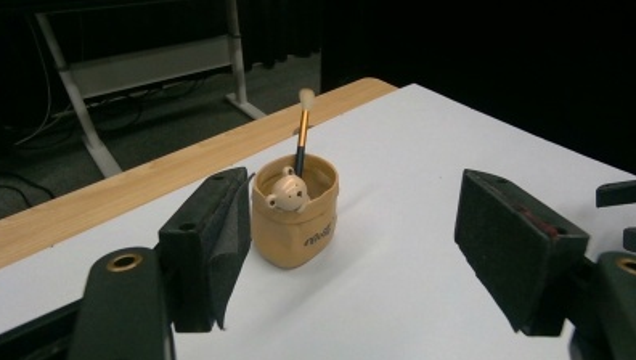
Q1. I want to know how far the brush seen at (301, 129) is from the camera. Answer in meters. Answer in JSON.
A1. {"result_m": 0.338}

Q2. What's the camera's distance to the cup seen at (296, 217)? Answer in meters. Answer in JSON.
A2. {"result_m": 0.288}

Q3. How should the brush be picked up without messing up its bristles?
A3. Grip it gently by its handle and lift it straight up, keeping clear of the bristles.

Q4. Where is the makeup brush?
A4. It is standing in the tan container with the animal figure.

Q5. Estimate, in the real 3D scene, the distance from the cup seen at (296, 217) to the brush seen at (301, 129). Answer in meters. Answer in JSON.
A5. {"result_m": 0.094}

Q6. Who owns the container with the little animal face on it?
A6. Can't tell from the photo.

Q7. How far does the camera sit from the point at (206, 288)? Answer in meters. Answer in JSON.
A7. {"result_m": 0.072}

